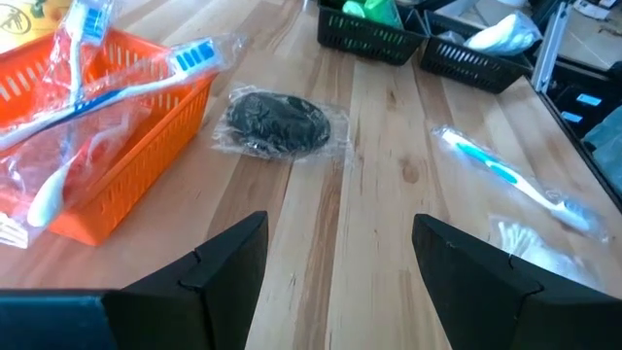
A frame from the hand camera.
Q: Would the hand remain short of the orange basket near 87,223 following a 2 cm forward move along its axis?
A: Yep
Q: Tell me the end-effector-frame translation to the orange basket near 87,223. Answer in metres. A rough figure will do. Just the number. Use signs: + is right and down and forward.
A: [-0.12, 0.02, 0.04]
